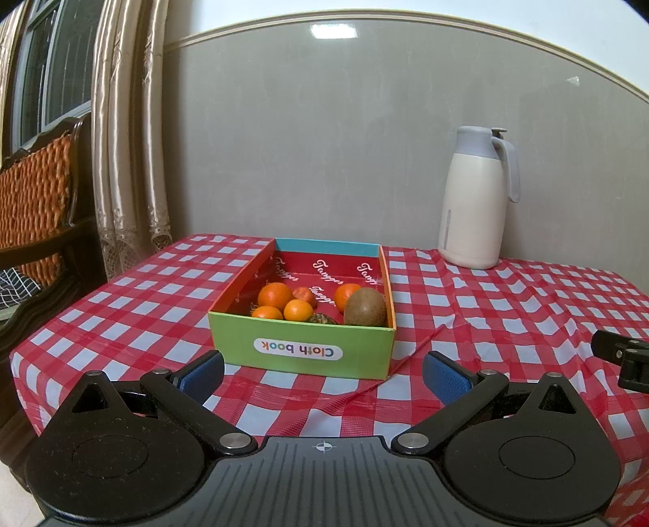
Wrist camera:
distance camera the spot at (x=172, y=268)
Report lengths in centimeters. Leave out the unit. 50.4
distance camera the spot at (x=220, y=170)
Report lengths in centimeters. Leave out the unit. 69.4
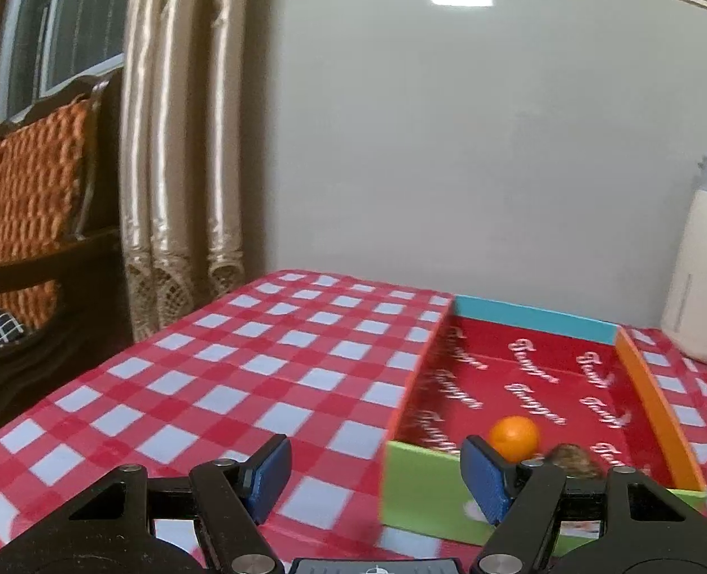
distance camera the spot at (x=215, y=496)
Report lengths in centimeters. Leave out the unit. 8.0
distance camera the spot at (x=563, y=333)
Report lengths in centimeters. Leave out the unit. 36.7
